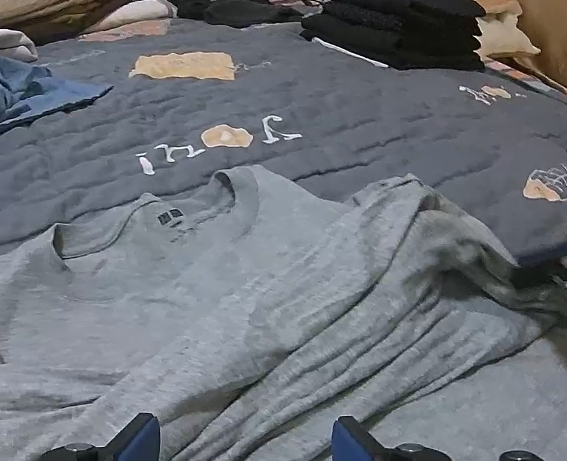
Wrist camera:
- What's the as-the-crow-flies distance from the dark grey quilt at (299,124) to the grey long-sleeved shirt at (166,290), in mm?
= 348
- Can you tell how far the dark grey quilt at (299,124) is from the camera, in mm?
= 599
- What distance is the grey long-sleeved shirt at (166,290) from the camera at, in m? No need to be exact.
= 0.31
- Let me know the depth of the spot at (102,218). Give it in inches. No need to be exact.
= 14
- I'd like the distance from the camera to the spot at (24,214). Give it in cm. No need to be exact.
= 40
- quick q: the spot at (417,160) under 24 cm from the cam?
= nope
